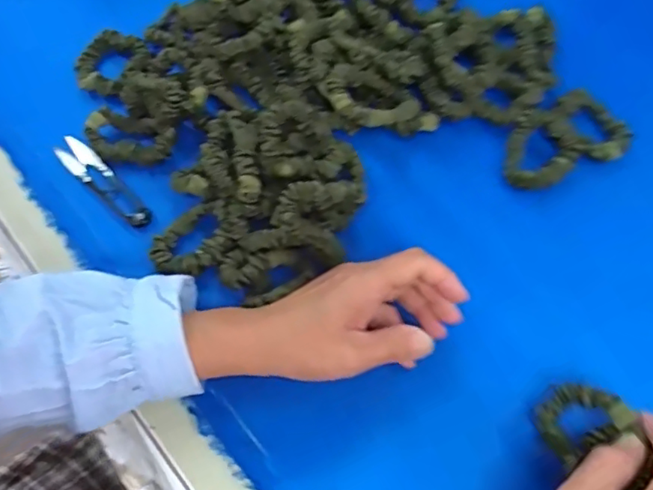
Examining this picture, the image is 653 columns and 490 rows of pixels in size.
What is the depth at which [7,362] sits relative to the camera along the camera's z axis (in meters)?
0.345

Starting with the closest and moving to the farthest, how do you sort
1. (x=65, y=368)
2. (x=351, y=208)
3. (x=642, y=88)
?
(x=65, y=368), (x=351, y=208), (x=642, y=88)

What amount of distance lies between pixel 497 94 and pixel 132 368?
354 mm

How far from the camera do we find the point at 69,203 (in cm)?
45.6

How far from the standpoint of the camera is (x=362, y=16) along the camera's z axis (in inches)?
18.49

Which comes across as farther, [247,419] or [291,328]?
[247,419]

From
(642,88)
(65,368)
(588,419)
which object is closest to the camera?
(65,368)

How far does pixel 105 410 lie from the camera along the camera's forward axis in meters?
0.368

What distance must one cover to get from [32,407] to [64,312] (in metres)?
0.060

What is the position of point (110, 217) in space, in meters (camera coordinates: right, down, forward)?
(-0.169, -0.021, 0.451)

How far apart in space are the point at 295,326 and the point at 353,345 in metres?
0.038

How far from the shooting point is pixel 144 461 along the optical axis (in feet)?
1.253

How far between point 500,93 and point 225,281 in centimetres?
27.5

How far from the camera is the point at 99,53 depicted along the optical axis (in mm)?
499

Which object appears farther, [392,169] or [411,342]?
[392,169]

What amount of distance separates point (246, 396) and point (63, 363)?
0.407ft

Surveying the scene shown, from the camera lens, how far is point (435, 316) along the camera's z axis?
0.415m

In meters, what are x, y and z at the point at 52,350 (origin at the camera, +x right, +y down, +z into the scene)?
(-0.169, 0.065, 0.355)

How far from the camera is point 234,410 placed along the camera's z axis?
1.315ft

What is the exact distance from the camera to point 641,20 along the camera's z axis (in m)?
0.538

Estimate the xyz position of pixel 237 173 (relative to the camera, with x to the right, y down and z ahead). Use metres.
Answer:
(-0.063, -0.051, 0.408)

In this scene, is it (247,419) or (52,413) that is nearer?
(52,413)

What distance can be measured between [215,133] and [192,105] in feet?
0.102
